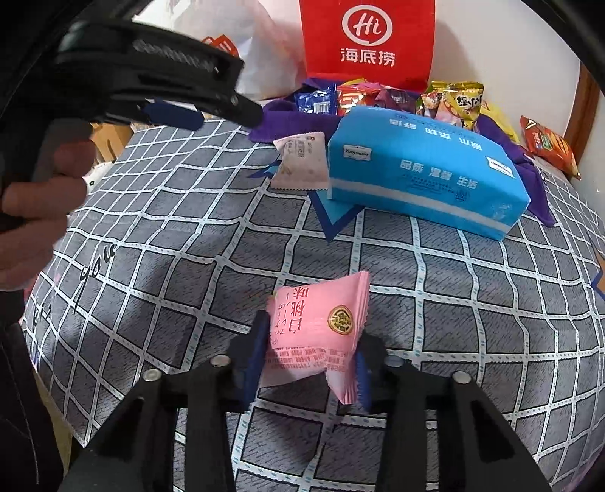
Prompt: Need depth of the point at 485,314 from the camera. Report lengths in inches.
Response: It's roughly 4 inches from the lens.

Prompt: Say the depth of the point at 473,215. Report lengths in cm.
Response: About 14 centimetres.

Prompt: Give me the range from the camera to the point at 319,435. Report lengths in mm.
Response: The point at 319,435 sits about 90 millimetres away.

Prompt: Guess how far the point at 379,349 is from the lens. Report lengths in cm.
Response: I'd estimate 9 centimetres.

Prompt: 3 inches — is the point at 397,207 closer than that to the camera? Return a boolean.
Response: false

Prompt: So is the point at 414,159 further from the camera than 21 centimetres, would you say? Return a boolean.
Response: false

